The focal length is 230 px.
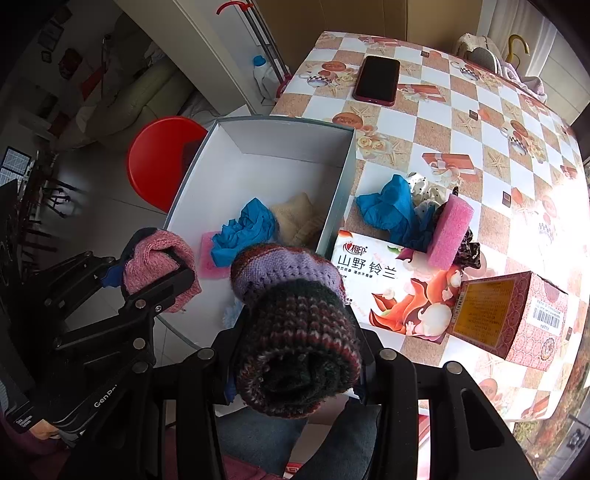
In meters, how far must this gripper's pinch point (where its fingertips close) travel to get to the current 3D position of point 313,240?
0.166

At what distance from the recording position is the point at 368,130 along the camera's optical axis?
12.80 inches

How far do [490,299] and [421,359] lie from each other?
12.9 centimetres

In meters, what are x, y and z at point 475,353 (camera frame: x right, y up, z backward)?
(0.257, -0.145, -0.229)

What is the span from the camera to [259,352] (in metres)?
0.067

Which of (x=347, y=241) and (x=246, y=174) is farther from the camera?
(x=246, y=174)

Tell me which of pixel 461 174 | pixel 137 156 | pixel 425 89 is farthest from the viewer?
pixel 137 156

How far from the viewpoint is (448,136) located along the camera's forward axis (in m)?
0.288

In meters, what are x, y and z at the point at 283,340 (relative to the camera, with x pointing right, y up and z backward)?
(-0.004, -0.027, -0.066)

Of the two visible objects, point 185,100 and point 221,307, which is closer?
point 221,307

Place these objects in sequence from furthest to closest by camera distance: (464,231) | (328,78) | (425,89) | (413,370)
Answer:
(328,78) > (425,89) > (464,231) > (413,370)

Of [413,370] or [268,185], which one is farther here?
[268,185]

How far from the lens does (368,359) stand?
0.075 metres

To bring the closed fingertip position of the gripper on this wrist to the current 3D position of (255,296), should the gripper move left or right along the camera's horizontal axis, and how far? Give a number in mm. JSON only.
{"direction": "left", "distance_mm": 19}

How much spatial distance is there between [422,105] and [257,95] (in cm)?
103.6

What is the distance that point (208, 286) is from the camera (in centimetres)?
33.8

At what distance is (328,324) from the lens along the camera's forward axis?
0.071m

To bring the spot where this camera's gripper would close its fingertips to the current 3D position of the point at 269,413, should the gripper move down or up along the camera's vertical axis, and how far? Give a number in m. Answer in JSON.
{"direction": "down", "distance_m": 0.029}

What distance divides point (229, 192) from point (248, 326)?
0.322 m

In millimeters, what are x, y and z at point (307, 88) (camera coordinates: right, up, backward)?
(20, 327, -369)

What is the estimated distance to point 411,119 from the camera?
30.9cm

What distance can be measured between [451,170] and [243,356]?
37.3 cm

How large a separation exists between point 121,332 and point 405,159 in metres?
0.386

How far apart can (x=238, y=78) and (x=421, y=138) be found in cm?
98.1

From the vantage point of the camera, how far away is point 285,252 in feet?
0.343

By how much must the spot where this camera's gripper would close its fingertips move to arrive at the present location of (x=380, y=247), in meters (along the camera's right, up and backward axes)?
(0.088, 0.042, -0.103)

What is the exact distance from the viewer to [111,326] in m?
0.087
